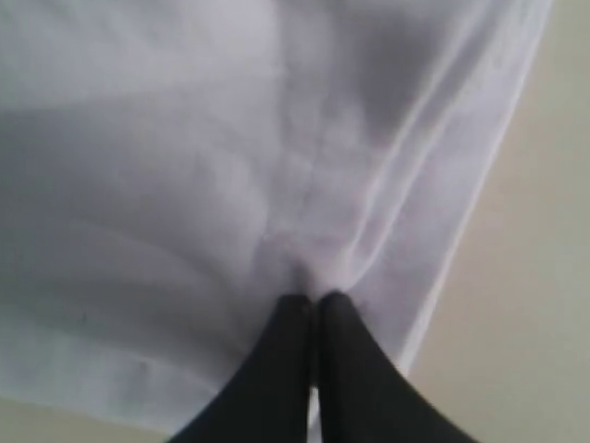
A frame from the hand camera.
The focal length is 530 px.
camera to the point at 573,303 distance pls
0.105 metres

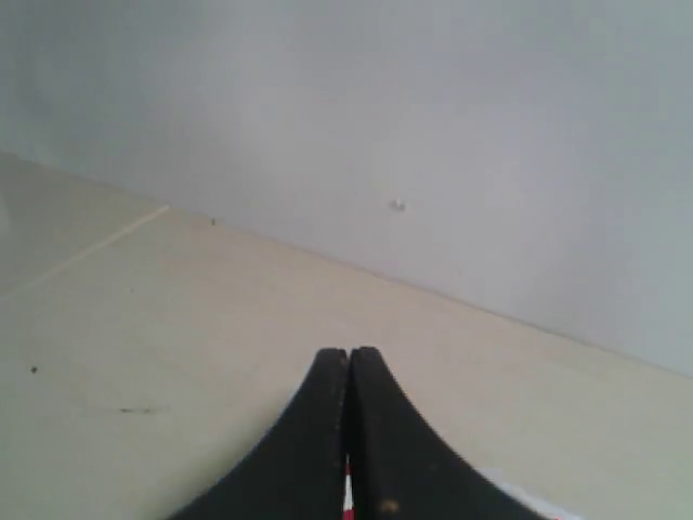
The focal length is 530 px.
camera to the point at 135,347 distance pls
0.698 metres

